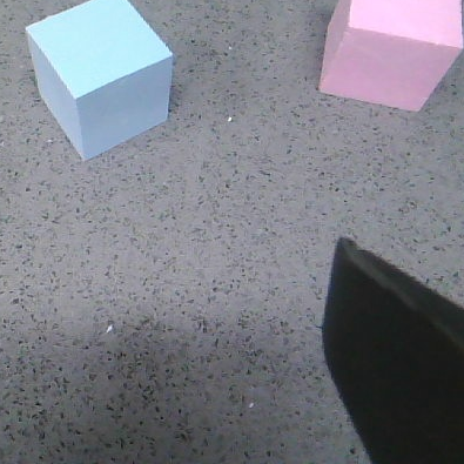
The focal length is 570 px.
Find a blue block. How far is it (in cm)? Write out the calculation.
Position in the image: (103, 67)
Opposite edges: (73, 9), (136, 134)
Size in pixels = √((136 − 73)² + (134 − 9)²) = 140 px
Physical size ≈ 8.1 cm
Depth = focal length × physical size / size in pixels = 570 × 8.1 / 140 = 33.0 cm
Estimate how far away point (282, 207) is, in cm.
32.8
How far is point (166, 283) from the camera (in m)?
0.303
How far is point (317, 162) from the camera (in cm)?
34.4
